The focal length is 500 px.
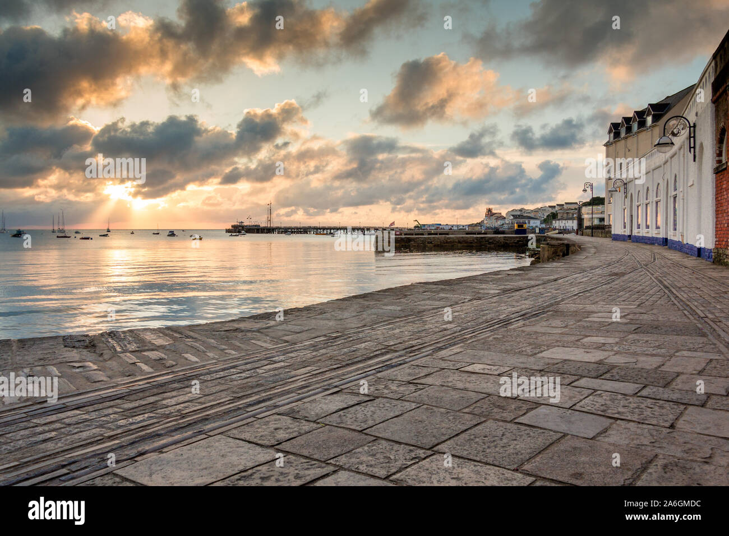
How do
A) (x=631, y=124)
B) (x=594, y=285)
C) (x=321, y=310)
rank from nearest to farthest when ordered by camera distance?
(x=321, y=310), (x=594, y=285), (x=631, y=124)

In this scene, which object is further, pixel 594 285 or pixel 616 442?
pixel 594 285

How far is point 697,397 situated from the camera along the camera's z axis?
4516 millimetres

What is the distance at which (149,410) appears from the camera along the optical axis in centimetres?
463

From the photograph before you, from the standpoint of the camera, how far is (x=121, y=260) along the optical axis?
54.1 m

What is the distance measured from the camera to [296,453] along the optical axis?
3.50 m

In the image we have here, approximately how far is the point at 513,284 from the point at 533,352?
26.9 feet

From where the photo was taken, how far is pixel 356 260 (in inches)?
2098

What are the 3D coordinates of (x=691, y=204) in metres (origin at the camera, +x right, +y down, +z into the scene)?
(15.23, -2.94, 23.31)

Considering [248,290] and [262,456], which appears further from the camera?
[248,290]

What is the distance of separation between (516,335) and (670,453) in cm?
434

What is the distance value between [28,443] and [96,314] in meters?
14.6

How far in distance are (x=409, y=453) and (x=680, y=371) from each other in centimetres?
366

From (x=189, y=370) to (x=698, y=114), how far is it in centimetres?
2320

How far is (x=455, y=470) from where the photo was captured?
3207 mm

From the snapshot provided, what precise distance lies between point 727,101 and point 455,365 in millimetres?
16719

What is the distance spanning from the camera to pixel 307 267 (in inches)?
1674

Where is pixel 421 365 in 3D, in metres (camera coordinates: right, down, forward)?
(0.69, 1.17, 6.04)

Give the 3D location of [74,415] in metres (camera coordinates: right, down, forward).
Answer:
(-2.62, 1.33, 4.53)

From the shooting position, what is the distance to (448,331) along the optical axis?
813cm

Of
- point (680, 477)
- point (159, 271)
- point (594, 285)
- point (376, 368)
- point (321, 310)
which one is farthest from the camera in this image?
point (159, 271)

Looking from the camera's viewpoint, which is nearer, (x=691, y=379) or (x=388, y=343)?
(x=691, y=379)
